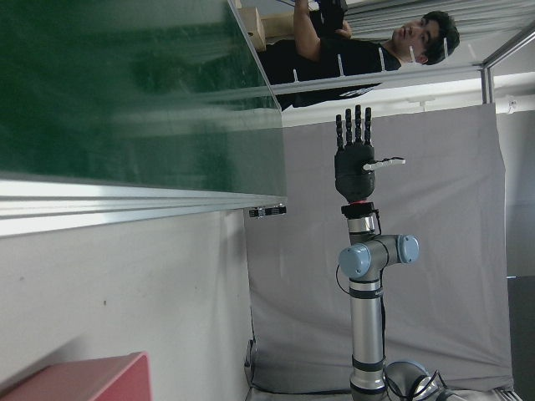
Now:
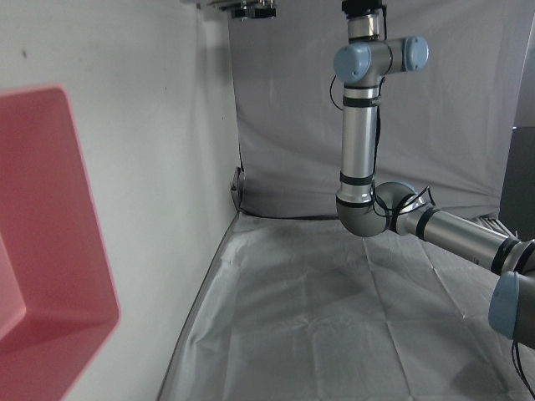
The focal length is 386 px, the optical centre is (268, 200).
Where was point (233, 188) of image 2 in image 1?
[246, 364]
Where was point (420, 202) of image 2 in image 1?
[433, 385]
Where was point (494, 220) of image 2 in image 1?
[510, 393]
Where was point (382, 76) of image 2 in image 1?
[381, 268]
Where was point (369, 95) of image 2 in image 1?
[372, 288]
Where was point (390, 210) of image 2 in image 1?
[405, 398]
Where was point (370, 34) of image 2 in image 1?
[367, 230]
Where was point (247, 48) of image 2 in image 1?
[260, 230]
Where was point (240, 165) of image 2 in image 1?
[252, 337]
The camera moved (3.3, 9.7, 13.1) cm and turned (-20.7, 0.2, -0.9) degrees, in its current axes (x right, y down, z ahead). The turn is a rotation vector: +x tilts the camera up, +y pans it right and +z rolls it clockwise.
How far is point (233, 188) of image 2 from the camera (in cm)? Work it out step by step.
Same point in image 1: (246, 364)
Lens distortion: small
Corrected for the turn = (246, 364) rotated by (20.7, -0.2, 0.9) degrees = (245, 215)
Disparity in y = 215 - 188 = 27 px
Pixels from centre = 215 - 200 = 15 px
Depth = (focal length * move down - pixels from centre * move ahead) / disparity = (386 * 9.7 - 15 * 13.1) / 27 = (3744.2 - 196.5) / 27 = 3547.7 / 27 = 131.4 cm
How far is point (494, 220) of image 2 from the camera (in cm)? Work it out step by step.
Same point in image 1: (510, 393)
Lens distortion: small
Corrected for the turn = (510, 393) rotated by (20.7, -0.2, 0.9) degrees = (482, 243)
Disparity in y = 243 - 220 = 23 px
Pixels from centre = 243 - 200 = 43 px
Depth = (focal length * move down - pixels from centre * move ahead) / disparity = (386 * 9.7 - 43 * 13.1) / 23 = (3744.2 - 563.3) / 23 = 3180.9 / 23 = 138.3 cm
